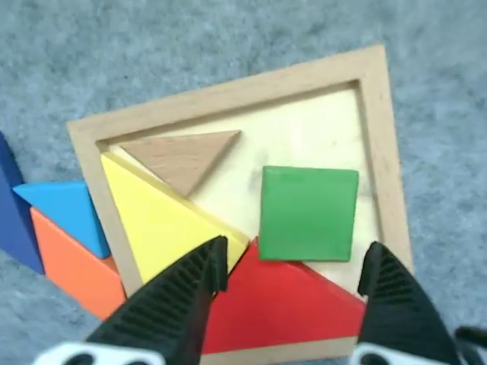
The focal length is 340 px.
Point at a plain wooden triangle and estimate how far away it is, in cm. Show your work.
Pixel: (183, 156)
Endpoints: (180, 136), (185, 197)
Apparent span = √((185 - 180)² + (197 - 136)²) = 61 px
Real span ≈ 2.4 cm
Distance = focal length · real span / apparent span = 340 · 2.4 / 61 = 13.4 cm
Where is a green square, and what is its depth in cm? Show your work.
Pixel: (308, 213)
Endpoints: (260, 212), (354, 216)
Apparent span = √((354 - 260)² + (216 - 212)²) = 94 px
Real span ≈ 3.5 cm
Distance = focal length · real span / apparent span = 340 · 3.5 / 94 = 12.7 cm
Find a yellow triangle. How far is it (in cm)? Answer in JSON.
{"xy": [156, 220], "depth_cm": 14.0}
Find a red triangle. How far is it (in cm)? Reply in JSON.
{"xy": [281, 300], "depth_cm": 14.3}
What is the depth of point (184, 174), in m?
0.13
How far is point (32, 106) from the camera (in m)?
0.14
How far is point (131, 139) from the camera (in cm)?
13.6
